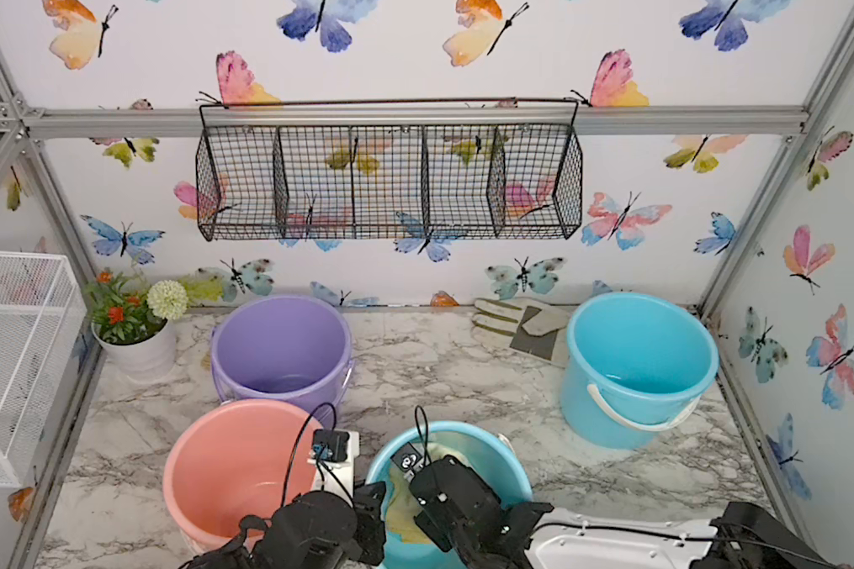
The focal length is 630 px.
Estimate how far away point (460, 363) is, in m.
1.159
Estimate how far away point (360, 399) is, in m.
1.106
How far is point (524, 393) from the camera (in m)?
1.110
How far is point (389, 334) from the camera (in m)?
1.200
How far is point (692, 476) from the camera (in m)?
1.006
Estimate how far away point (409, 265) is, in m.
1.187
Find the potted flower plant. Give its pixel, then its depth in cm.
(131, 324), 102.0 cm
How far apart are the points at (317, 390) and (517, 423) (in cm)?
37.4
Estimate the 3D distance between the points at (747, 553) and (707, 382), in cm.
43.3
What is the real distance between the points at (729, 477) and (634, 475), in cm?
14.9
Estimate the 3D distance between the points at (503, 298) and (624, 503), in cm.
46.5
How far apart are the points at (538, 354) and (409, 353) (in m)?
0.235
